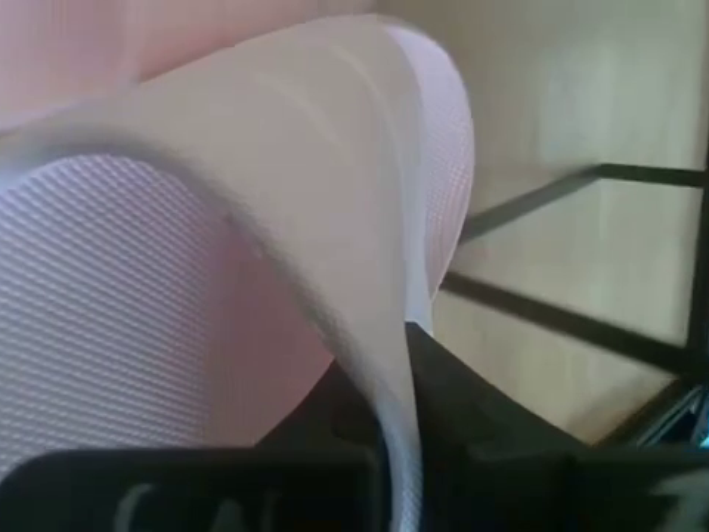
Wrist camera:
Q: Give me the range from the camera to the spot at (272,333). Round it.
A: Estimated at 13 centimeters.
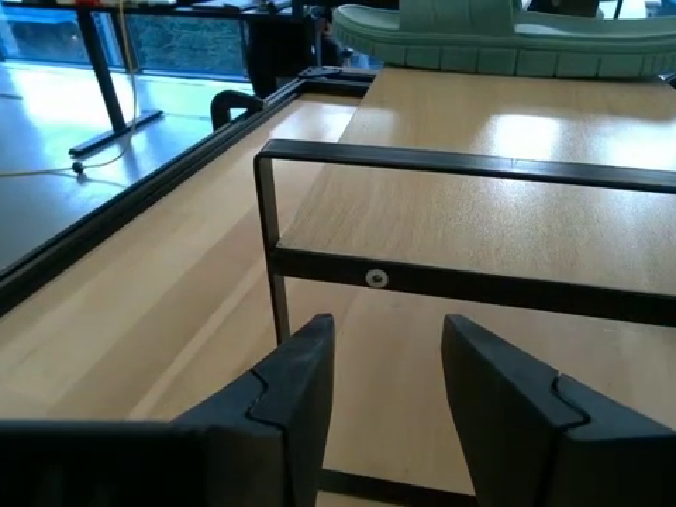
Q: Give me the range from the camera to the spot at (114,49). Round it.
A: Estimated at 322 centimeters.
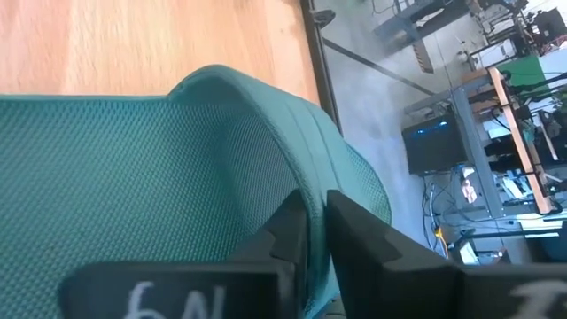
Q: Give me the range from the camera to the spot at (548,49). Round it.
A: Estimated at 304 centimeters.
